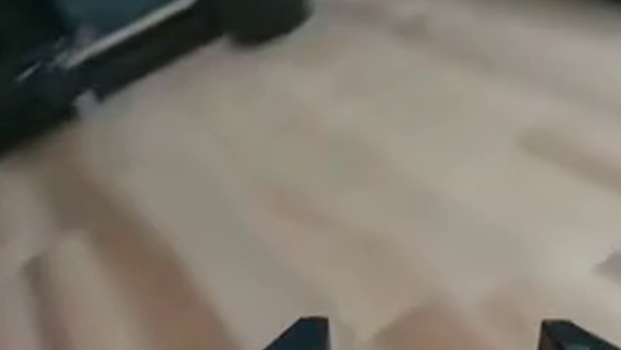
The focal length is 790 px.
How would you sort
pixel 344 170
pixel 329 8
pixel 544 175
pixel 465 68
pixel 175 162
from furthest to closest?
pixel 329 8 → pixel 175 162 → pixel 465 68 → pixel 344 170 → pixel 544 175

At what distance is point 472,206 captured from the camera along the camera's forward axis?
1.288 ft

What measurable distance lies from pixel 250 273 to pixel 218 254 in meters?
0.035

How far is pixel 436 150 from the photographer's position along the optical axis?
450 millimetres

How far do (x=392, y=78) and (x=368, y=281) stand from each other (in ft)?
0.701

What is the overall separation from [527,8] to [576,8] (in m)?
0.039

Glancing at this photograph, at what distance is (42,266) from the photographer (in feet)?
1.678

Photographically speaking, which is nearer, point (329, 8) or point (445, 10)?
point (445, 10)

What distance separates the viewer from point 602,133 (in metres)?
0.400

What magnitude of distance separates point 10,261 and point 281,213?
20.3cm

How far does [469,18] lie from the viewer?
1.923ft

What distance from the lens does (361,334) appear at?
34.6cm

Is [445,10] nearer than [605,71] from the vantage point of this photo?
No

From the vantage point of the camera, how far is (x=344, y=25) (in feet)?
2.215

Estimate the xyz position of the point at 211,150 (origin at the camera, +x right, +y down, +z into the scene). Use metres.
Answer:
(-0.069, -0.017, 0.563)

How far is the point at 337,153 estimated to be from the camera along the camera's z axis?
49.0 centimetres

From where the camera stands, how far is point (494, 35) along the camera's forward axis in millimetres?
548

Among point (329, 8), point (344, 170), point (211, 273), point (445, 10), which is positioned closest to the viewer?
point (211, 273)

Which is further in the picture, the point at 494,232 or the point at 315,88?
the point at 315,88

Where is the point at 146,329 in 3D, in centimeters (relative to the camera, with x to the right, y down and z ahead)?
(-8.5, 8.1, 41.2)

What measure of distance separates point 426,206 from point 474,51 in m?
0.174

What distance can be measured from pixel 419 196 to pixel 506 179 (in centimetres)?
4.8

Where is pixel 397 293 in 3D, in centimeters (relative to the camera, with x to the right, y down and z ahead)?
(4.1, 5.5, 36.0)
